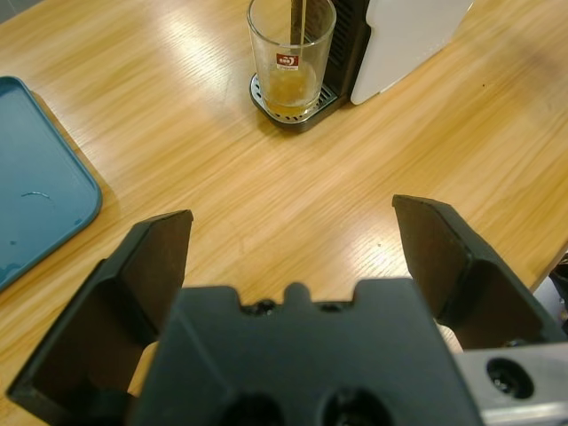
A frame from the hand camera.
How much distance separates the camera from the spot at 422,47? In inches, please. 11.8 inches.
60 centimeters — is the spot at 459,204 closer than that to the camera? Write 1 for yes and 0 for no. 1
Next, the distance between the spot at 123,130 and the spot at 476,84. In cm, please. 43.6 centimeters.
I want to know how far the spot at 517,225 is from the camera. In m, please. 0.286 meters.
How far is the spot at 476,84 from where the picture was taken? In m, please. 0.336 meters.
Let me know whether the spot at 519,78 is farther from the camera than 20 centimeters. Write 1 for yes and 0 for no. 1
